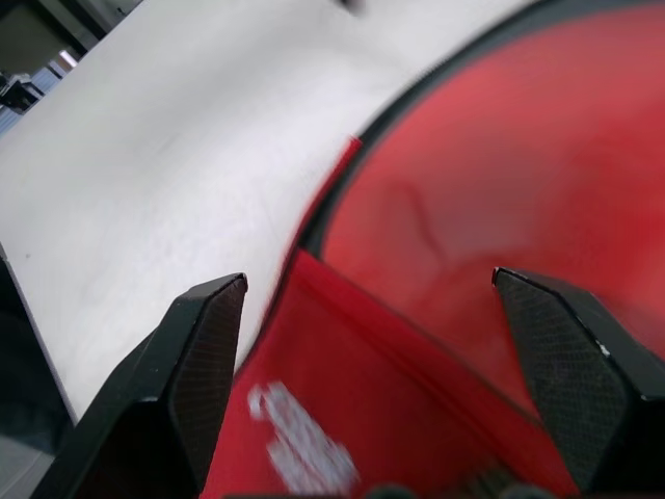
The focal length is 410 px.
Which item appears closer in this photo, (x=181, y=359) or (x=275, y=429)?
(x=181, y=359)

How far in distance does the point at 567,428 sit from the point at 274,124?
0.634 ft

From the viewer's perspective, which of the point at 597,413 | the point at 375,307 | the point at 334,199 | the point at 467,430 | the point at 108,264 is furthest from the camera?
the point at 108,264

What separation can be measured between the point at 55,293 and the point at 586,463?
25.8 centimetres

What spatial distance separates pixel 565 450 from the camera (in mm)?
72

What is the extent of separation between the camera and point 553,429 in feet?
0.25

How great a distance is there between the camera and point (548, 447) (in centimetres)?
8.7

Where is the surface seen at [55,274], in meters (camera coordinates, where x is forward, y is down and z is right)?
(0.244, 0.015, -0.163)

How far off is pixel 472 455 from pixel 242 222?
136 millimetres

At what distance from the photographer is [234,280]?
0.10 meters

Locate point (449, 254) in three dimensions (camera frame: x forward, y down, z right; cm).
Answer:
(11.8, 0.1, 3.5)

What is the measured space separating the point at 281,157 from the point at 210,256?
5.9cm

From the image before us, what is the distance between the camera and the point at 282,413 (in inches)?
4.57

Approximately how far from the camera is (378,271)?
127 mm

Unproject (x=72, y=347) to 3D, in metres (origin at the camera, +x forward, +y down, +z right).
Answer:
(0.198, 0.048, -0.124)

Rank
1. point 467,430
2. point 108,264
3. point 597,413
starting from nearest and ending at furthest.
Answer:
point 597,413 < point 467,430 < point 108,264

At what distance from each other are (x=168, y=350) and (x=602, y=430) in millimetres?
69

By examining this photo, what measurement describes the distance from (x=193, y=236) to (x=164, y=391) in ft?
0.50

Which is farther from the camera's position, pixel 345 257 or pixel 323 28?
pixel 323 28

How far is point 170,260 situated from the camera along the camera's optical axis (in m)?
0.20

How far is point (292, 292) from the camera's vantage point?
5.54 inches

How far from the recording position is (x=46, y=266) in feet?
0.84
